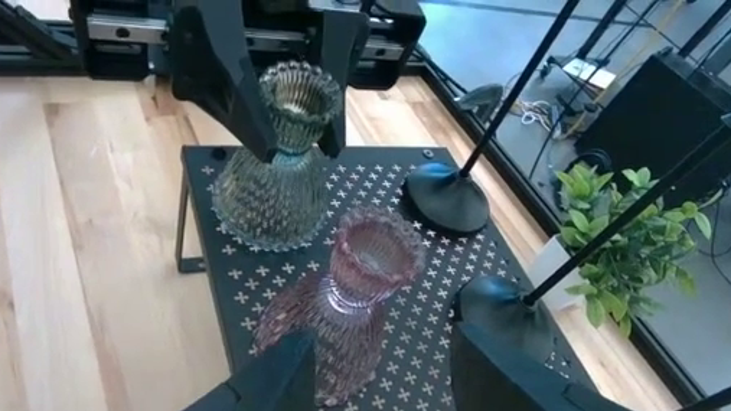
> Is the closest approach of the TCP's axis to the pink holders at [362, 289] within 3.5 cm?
yes
